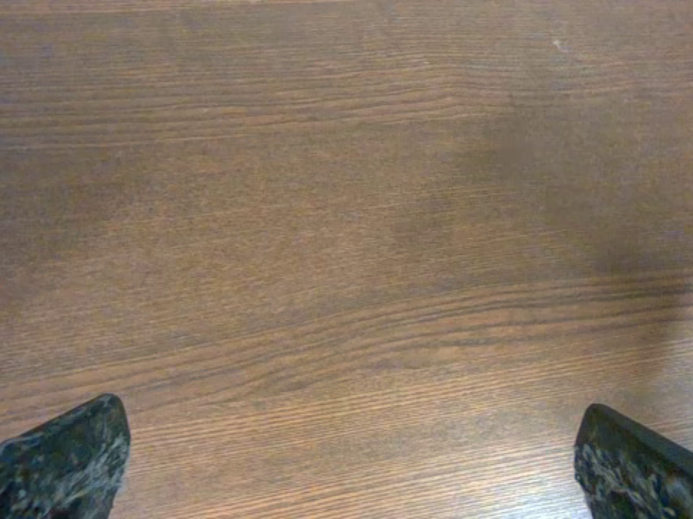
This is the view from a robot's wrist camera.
Which sits closer to the camera, point (88, 463) or point (6, 241), in this frame? Point (88, 463)
camera to point (332, 97) distance pls 33.3cm
Say which is more distant from the camera: point (687, 68) or point (526, 436). Point (687, 68)
From the camera, how far is point (400, 486)? 27.3cm
In three-dimensional space, how far apart are point (687, 68) and point (119, 255)? 45.4cm
